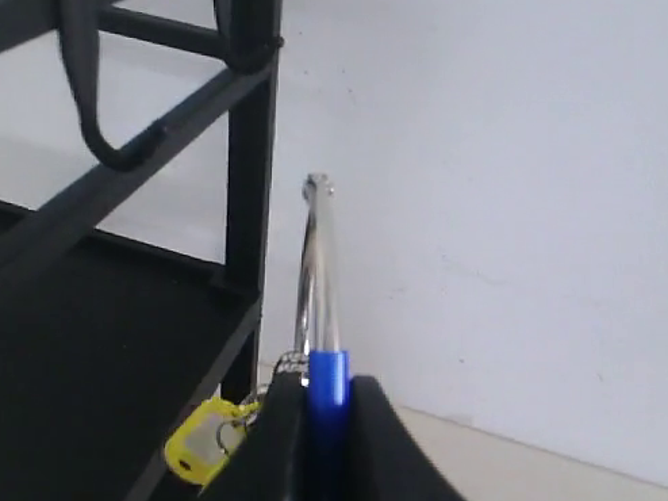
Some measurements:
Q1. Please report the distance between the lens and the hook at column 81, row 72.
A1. approx. 18.3 centimetres

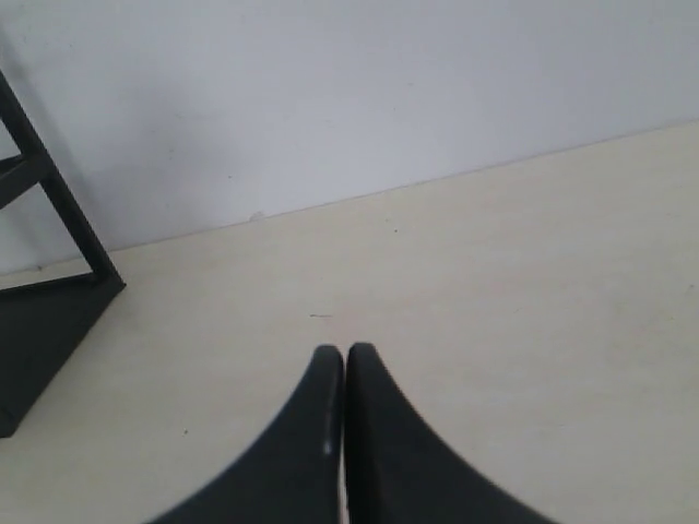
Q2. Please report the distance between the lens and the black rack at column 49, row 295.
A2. approx. 66.2 centimetres

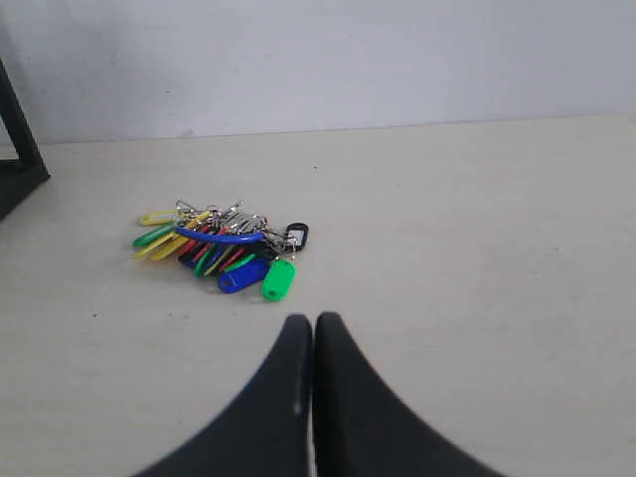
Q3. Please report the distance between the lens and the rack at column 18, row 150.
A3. approx. 59.8 centimetres

